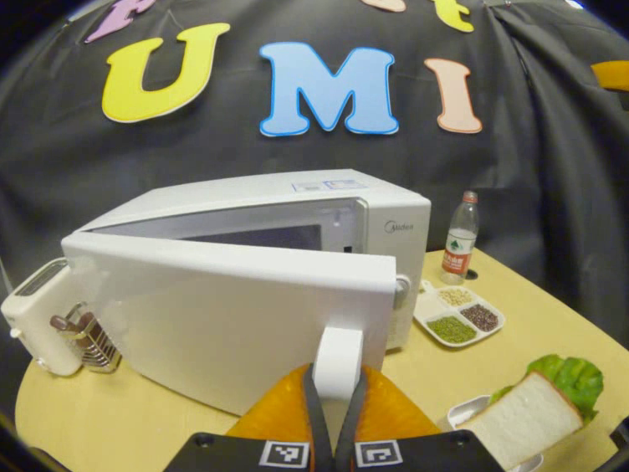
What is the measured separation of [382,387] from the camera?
0.10 meters

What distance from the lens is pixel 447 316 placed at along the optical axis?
0.44m

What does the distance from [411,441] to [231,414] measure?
0.33 m

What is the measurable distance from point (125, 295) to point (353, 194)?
0.26 metres

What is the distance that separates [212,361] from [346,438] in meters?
0.16

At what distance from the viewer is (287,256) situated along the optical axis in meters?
0.15

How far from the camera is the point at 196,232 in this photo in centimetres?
27.4

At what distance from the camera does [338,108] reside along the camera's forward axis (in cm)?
59.0

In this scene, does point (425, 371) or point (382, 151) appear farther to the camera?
point (382, 151)

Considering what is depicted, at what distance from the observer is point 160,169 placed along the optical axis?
53.6 cm

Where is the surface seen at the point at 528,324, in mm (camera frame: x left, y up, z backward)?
(-434, -197, -387)

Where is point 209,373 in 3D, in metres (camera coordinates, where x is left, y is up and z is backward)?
(0.100, -0.141, -0.203)

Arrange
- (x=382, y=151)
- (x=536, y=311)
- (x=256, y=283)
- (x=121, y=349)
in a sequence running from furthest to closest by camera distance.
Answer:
1. (x=382, y=151)
2. (x=536, y=311)
3. (x=121, y=349)
4. (x=256, y=283)

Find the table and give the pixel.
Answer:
(129, 423)

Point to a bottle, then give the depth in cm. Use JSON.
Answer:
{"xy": [459, 235], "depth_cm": 50.4}

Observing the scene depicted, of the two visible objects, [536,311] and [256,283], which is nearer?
[256,283]

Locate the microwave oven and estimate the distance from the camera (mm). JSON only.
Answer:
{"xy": [263, 281], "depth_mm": 138}

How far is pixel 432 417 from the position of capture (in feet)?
0.81

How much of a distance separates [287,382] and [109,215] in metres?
0.34

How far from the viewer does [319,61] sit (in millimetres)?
538

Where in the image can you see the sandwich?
(534, 415)
